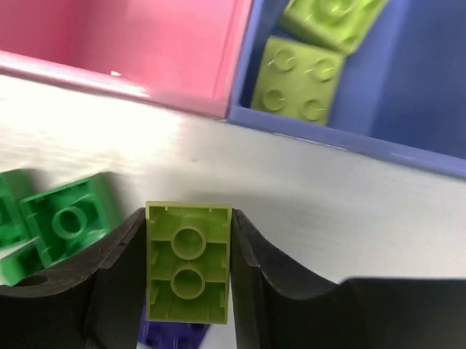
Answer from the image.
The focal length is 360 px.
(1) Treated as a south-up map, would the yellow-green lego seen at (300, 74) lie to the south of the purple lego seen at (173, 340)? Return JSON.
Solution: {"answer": "yes"}
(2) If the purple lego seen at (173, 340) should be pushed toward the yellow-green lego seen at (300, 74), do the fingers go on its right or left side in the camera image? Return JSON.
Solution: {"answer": "left"}
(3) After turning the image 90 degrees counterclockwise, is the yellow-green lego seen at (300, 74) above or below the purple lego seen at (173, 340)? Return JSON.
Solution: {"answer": "above"}
